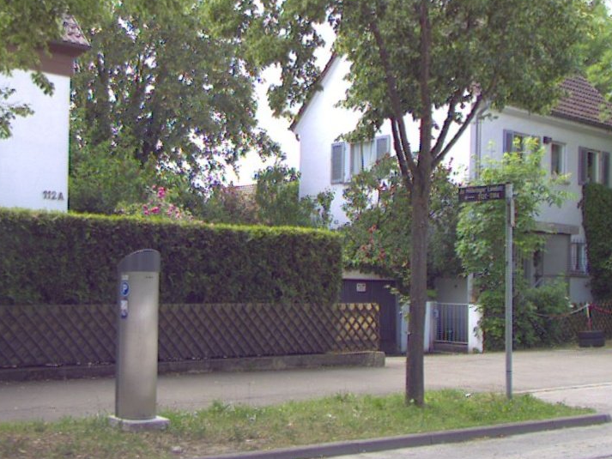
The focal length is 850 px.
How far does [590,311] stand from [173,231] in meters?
16.3

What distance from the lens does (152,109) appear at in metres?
27.7

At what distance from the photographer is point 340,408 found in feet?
31.4

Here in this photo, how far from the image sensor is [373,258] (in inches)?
913

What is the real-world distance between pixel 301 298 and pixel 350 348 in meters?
1.38

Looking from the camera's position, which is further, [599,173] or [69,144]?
[599,173]

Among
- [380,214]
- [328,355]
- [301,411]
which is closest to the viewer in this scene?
[301,411]

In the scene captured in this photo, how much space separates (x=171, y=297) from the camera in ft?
42.1

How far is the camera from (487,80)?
1082cm

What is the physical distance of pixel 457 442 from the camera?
8545 millimetres

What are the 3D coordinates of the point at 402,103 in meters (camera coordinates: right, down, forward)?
(1.18, -1.55, 11.35)

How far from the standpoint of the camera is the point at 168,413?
902 centimetres

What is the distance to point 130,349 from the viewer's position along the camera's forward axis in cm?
874

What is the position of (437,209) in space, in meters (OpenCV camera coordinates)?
(3.67, -0.51, 25.62)

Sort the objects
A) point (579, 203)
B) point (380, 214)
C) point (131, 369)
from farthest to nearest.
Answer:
point (579, 203), point (380, 214), point (131, 369)

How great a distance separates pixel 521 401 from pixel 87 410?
17.6 ft

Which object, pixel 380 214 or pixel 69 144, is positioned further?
pixel 380 214

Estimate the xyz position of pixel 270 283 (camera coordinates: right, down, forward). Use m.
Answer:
(-0.65, 0.92, 14.91)

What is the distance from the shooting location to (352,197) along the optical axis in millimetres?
24590

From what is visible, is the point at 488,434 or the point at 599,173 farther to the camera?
the point at 599,173

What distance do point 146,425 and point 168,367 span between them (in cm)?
387

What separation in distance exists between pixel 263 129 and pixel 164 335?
1971 cm

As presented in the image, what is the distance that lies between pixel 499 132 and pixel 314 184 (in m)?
6.13
